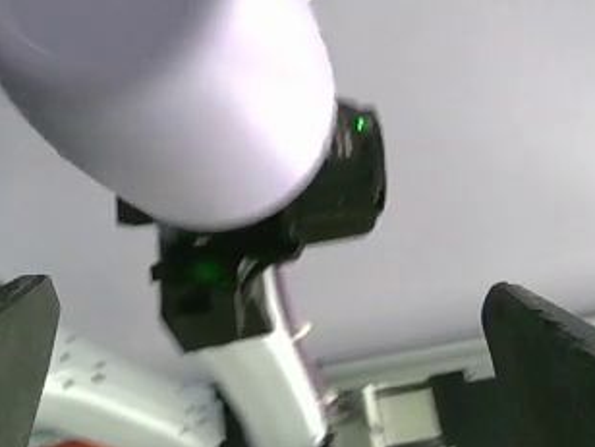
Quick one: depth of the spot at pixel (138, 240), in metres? about 0.79 metres
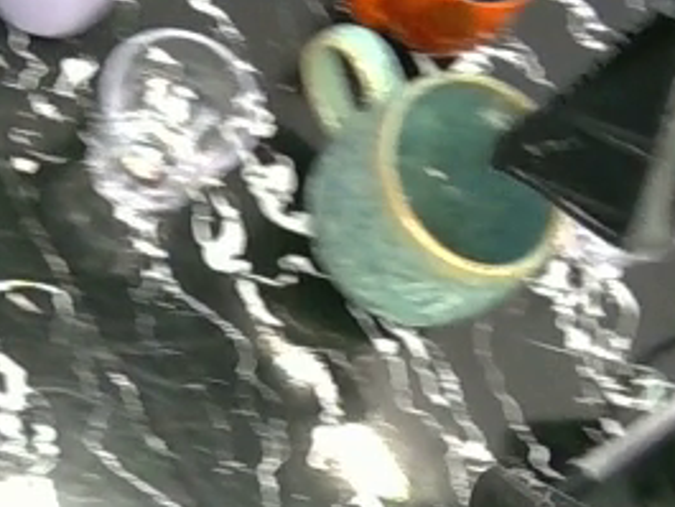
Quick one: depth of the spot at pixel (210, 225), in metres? about 0.47 metres
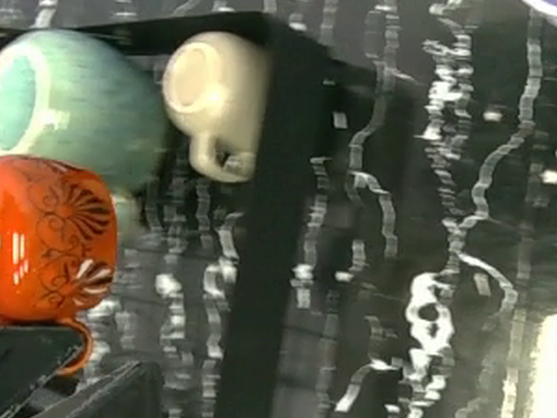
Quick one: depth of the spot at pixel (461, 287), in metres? about 0.38 metres
